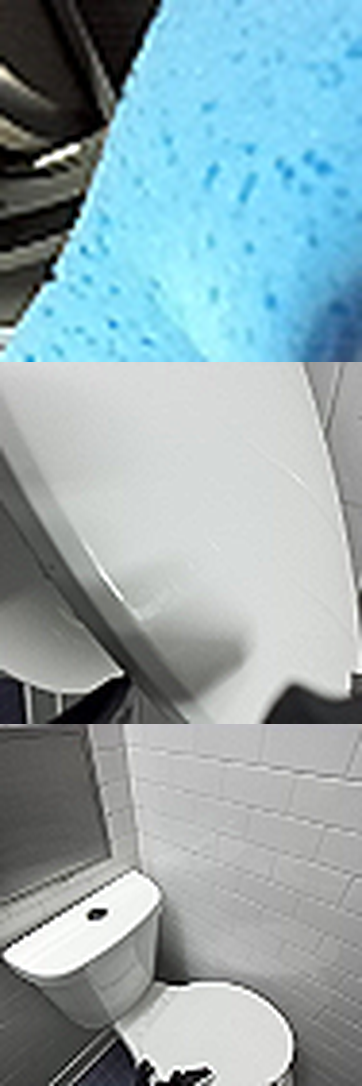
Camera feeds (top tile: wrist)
point <2, 198> vs point <106, 72> depth delta: 135 millimeters
camera-to-point <37, 134> distance: 211 millimeters
distance camera to point <60, 2>: 213 millimeters
3D distance between point <43, 146> and point <37, 134>: 10 millimeters
point <43, 146> depth estimate: 219 millimeters
